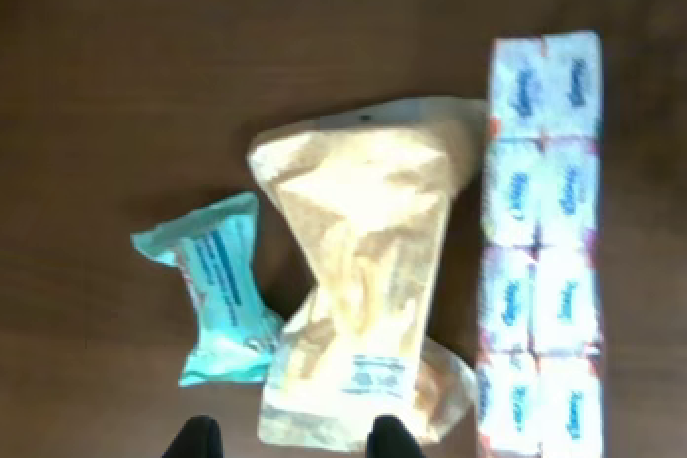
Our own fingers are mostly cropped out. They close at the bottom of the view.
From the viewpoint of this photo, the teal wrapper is 0.402 meters away.
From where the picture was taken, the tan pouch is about 0.390 meters away.
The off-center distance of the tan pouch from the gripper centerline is 0.026 meters to the right.
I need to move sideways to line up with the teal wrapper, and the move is 0.078 meters to the left.
